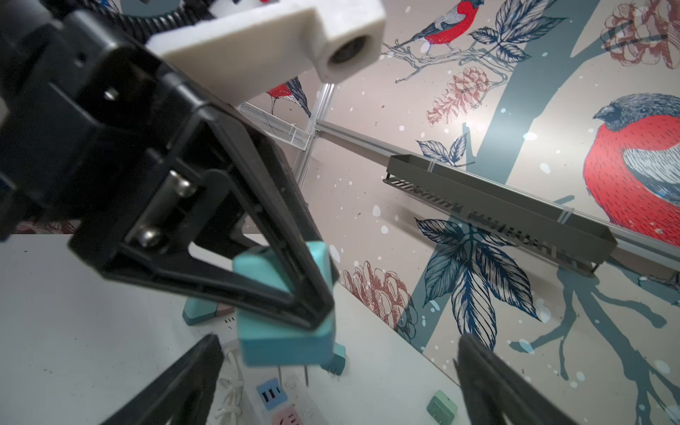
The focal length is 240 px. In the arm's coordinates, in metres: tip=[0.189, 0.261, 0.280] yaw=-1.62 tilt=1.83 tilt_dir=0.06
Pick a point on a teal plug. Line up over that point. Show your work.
Teal plug: pixel (275, 343)
Where the gripper would land: (331, 355)
Error right in the image ≈ -0.022 m
Error up in the image ≈ 0.003 m
Image right, in the arm's axes = (cos(yaw), sin(yaw)) = (cos(-1.62), sin(-1.62)) = (-0.049, -0.999)
Image up, in the arm's axes = (-sin(yaw), cos(yaw)) = (0.999, -0.049)
Move = error right × image right + error up × image up = -0.022 × (-0.049, -0.999) + 0.003 × (0.999, -0.049) = (0.004, 0.022) m
New position = tip + move = (0.189, 0.261) + (0.004, 0.022) = (0.193, 0.283) m
Length of the move = √(0.004² + 0.022²) = 0.022 m
Lined up to begin with (within 0.02 m)? 0.022 ≥ 0.02, so no
